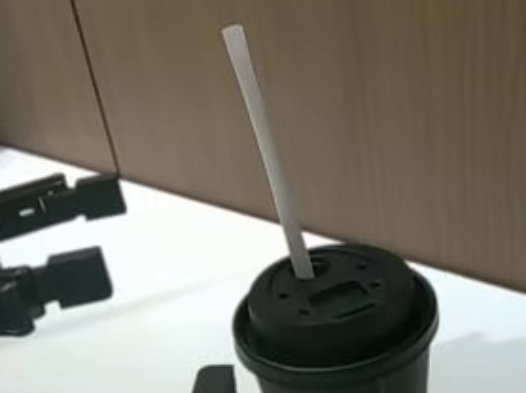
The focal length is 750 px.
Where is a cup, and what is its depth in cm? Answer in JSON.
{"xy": [335, 376], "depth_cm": 29.1}
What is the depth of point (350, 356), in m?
0.29
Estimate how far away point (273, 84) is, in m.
0.56
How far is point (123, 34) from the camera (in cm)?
64.1
